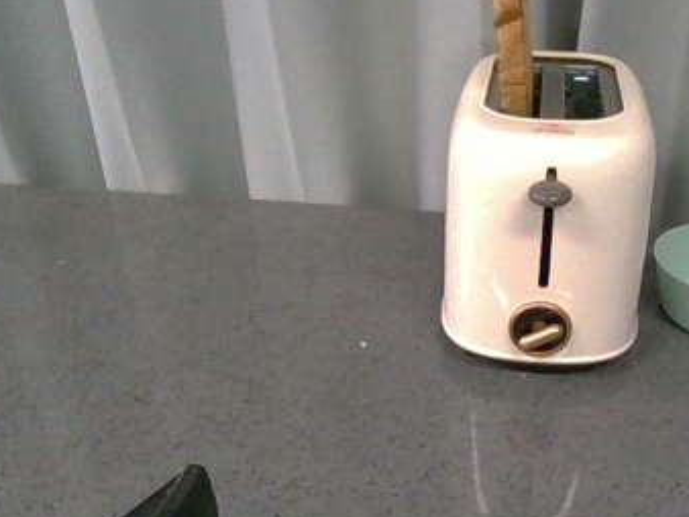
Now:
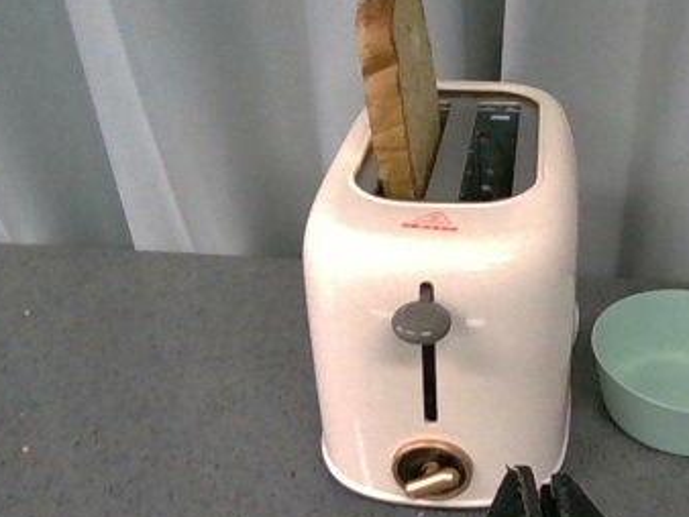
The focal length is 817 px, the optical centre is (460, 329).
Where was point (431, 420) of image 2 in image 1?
[543, 285]
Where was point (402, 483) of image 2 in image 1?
[516, 339]
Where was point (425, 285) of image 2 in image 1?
[550, 170]
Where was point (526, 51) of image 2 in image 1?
[599, 31]
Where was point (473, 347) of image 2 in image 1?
[582, 223]
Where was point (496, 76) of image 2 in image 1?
[575, 49]
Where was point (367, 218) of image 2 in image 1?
[503, 124]
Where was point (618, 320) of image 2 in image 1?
[673, 241]
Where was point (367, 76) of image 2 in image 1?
[499, 27]
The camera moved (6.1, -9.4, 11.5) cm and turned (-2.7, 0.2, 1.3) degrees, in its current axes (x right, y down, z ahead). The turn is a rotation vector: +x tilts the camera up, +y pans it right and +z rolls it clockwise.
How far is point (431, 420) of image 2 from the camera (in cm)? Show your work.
Match in image 1: (543, 285)
Lens distortion: small
With the camera's turn undone = (543, 285) rotated by (2.7, -0.2, -1.3) degrees = (539, 244)
Shift in y = 244 − 420 = -176 px
Pixels from centre = 244 − 329 = -85 px
Depth = (focal length × move down − pixels from centre × move ahead) / shift = (817 × (-9.4) − (-85) × 11.5) / (-176) = (-7679.8 − (-977.5)) / (-176) = -6702.3 / (-176) = 38.1 cm
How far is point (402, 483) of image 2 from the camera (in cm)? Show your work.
Match in image 1: (516, 339)
Lens distortion: small
With the camera's turn undone = (516, 339) rotated by (2.7, -0.2, -1.3) degrees = (513, 299)
Shift in y = 299 − 483 = -184 px
Pixels from centre = 299 − 329 = -30 px
Depth = (focal length × move down − pixels from centre × move ahead) / shift = (817 × (-9.4) − (-30) × 11.5) / (-184) = (-7679.8 − (-345)) / (-184) = -7334.8 / (-184) = 39.9 cm
